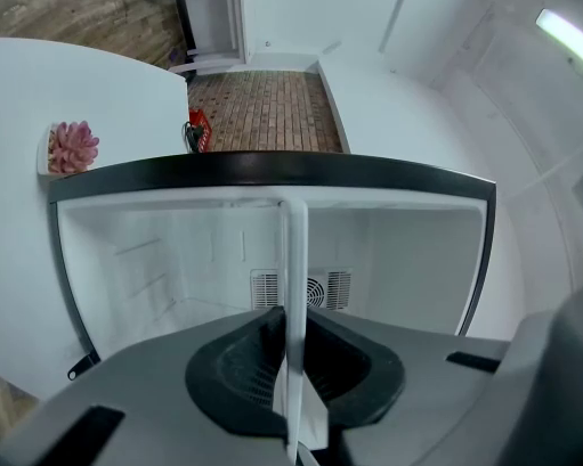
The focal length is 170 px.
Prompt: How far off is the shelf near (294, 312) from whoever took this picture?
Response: Roughly 8.6 cm.

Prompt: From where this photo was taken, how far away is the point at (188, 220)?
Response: Maybe 26.9 cm.

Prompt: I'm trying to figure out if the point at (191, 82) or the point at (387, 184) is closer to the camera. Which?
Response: The point at (387, 184) is closer.

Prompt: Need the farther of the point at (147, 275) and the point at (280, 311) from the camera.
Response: The point at (147, 275) is further away.

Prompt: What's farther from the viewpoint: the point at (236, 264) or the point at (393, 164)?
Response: The point at (236, 264), by depth.

